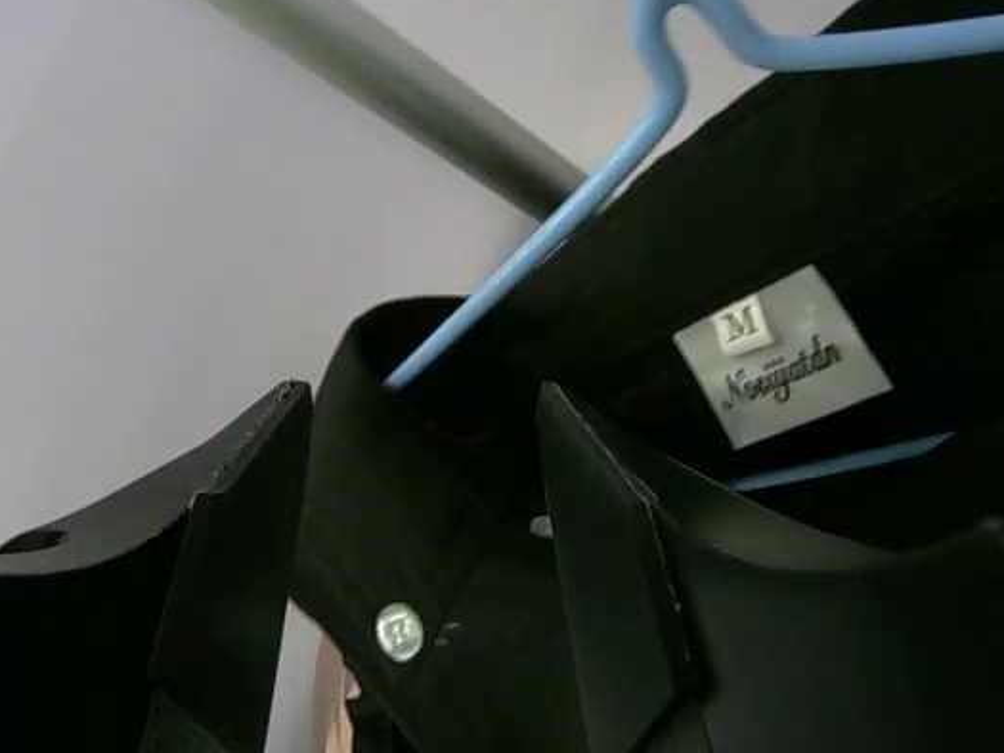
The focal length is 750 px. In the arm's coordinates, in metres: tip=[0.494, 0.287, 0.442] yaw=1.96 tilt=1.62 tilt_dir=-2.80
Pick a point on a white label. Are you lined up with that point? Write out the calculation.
White label: at (777, 356)
Where the gripper would land if lowered vertically: (433, 406)
Error right in the image ≈ 0.054 m
Error up in the image ≈ 0.000 m
Image right, in the arm's axes = (cos(yaw), sin(yaw)) = (cos(1.96), sin(1.96)) = (-0.379, 0.925)
Image up, in the arm's axes = (-sin(yaw), cos(yaw)) = (-0.925, -0.379)
Move = error right · image right + error up · image up = 0.054 · (-0.379, 0.925) + 0.000 · (-0.925, -0.379) = (-0.020, 0.050) m
Goal = tip + move = (0.494, 0.287) + (-0.020, 0.050) = (0.474, 0.337) m
Length of the move = √((-0.020)² + 0.050²) = 0.054 m
Lined up (within 0.02 m)? 0.054 ≥ 0.02, so no
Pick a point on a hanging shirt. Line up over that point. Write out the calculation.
Hanging shirt: at (440, 486)
Where the gripper would land if lowered vertically: (433, 406)
Error right in the image ≈ -0.010 m
Error up in the image ≈ -0.010 m
Image right, in the arm's axes = (cos(yaw), sin(yaw)) = (cos(1.96), sin(1.96)) = (-0.379, 0.925)
Image up, in the arm's axes = (-sin(yaw), cos(yaw)) = (-0.925, -0.379)
Move = error right · image right + error up · image up = -0.010 · (-0.379, 0.925) + (-0.010) · (-0.925, -0.379) = (0.013, -0.005) m
Goal = tip + move = (0.494, 0.287) + (0.013, -0.005) = (0.507, 0.282) m
Length of the move = √(0.013² + (-0.005)²) = 0.014 m
Lined up to begin with (within 0.02 m)? 0.014 < 0.02, so yes
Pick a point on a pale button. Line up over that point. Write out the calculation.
Pale button: at (400, 631)
Where the gripper would land if lowered vertically: (433, 406)
Error right in the image ≈ -0.034 m
Error up in the image ≈ -0.030 m
Image right, in the arm's axes = (cos(yaw), sin(yaw)) = (cos(1.96), sin(1.96)) = (-0.379, 0.925)
Image up, in the arm's axes = (-sin(yaw), cos(yaw)) = (-0.925, -0.379)
Move = error right · image right + error up · image up = -0.034 · (-0.379, 0.925) + (-0.030) · (-0.925, -0.379) = (0.041, -0.020) m
Goal = tip + move = (0.494, 0.287) + (0.041, -0.020) = (0.535, 0.267) m
Length of the move = √(0.041² + (-0.020)²) = 0.046 m
Lined up to begin with (within 0.02 m)? 0.046 ≥ 0.02, so no
